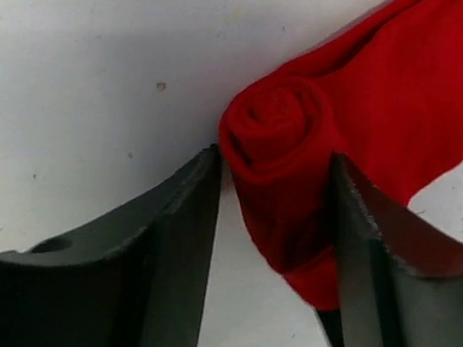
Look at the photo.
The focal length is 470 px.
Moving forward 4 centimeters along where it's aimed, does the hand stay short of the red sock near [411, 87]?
No
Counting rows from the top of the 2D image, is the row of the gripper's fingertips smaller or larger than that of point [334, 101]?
Larger
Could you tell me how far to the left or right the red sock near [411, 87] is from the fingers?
Right 4.7 centimeters
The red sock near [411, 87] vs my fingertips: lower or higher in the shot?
Higher
